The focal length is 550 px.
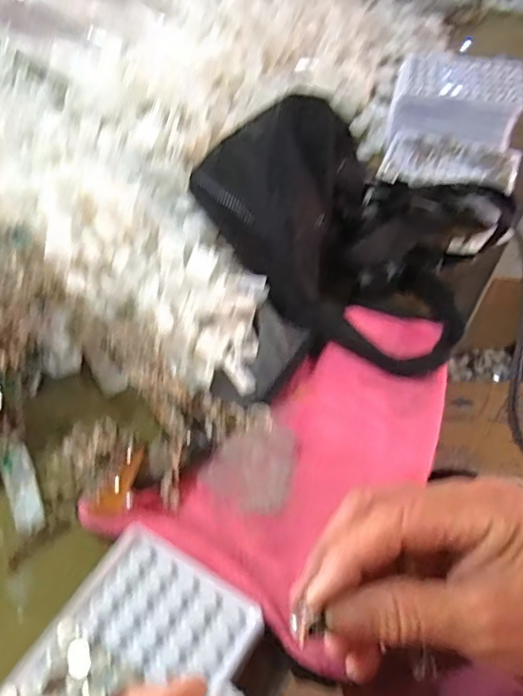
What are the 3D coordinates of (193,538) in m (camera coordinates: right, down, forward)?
(-0.043, 0.119, 0.339)

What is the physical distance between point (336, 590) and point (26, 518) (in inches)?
9.24

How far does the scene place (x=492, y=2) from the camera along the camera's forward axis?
96.1 cm

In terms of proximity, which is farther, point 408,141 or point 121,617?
point 408,141

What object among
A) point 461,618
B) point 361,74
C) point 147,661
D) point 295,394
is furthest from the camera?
point 361,74

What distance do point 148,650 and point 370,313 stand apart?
0.299 metres

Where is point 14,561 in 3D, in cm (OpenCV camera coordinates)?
(-15.8, 13.7, 34.3)

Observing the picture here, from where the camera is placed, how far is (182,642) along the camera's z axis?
297 millimetres

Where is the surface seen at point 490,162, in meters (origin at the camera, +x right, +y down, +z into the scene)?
(0.246, -0.199, 0.616)

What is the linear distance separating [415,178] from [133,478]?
40.7 centimetres

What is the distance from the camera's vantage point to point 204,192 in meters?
0.521

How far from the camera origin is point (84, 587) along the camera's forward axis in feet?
1.022

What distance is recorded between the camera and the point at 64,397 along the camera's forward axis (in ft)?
1.398

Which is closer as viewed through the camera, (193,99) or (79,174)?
(79,174)

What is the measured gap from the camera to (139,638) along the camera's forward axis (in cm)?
29.6

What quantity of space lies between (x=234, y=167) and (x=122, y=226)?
0.378ft

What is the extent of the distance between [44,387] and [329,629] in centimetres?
29.9

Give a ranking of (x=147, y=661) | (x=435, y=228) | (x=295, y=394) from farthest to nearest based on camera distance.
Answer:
(x=435, y=228) > (x=295, y=394) > (x=147, y=661)

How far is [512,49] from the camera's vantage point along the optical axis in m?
0.880

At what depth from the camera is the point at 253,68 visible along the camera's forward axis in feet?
2.169

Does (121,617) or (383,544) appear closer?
(383,544)

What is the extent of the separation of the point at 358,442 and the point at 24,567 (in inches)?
9.42

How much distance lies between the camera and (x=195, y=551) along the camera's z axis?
0.332m
